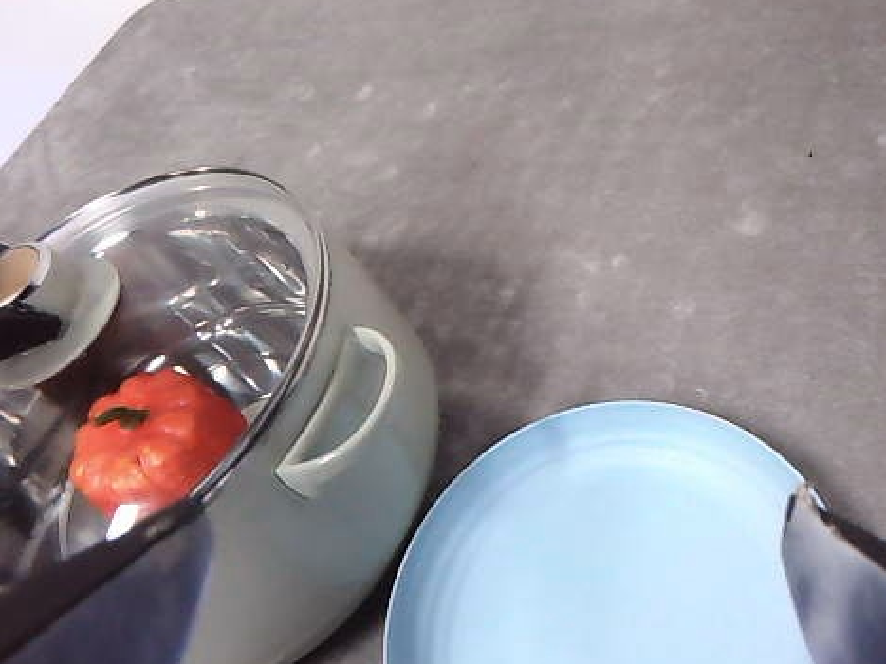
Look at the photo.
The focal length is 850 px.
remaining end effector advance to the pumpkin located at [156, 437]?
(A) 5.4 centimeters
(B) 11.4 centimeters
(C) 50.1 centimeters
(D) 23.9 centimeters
D
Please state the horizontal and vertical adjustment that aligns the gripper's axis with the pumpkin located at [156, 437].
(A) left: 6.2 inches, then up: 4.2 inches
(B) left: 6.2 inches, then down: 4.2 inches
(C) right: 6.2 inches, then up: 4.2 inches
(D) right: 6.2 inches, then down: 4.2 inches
B
